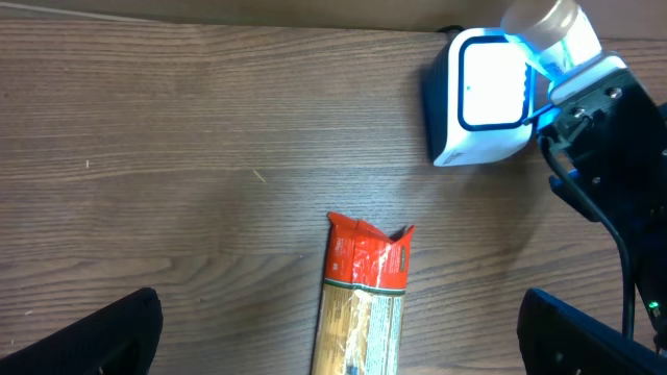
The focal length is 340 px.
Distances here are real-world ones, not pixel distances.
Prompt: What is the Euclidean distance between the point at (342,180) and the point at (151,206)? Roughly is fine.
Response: 0.20 m

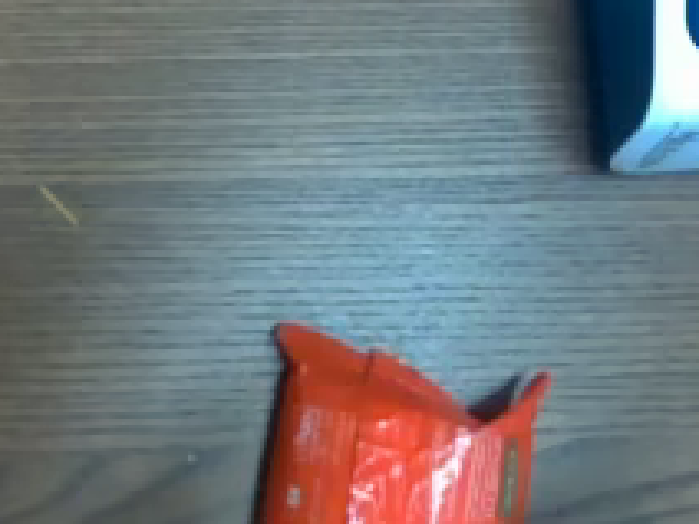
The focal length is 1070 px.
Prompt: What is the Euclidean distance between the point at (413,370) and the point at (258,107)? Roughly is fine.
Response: 0.10 m

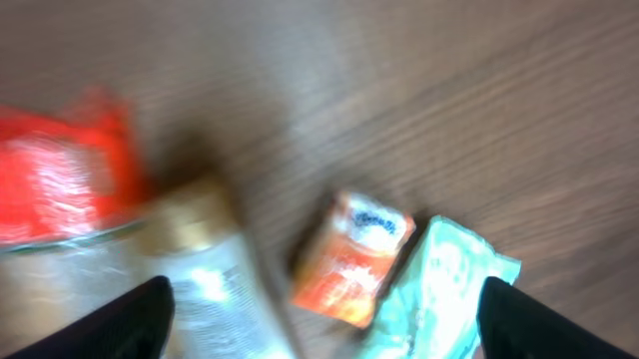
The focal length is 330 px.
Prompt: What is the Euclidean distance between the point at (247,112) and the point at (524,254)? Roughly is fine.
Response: 0.22 m

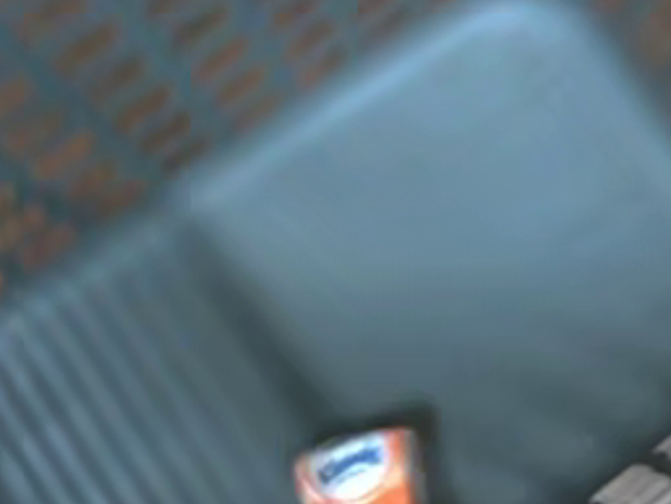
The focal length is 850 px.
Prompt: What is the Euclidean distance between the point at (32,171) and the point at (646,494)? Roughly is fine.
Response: 0.27 m

